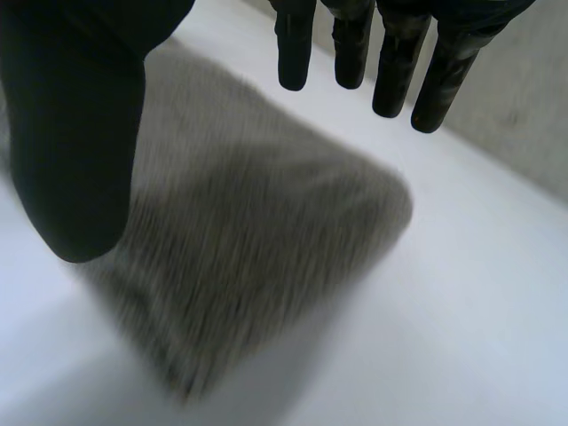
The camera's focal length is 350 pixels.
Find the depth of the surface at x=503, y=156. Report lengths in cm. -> 61.3
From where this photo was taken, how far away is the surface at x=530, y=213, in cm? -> 52.5
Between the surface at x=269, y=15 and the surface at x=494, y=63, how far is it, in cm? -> 48.3
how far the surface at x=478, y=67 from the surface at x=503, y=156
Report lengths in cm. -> 16.1
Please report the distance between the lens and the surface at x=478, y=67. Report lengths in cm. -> 60.1
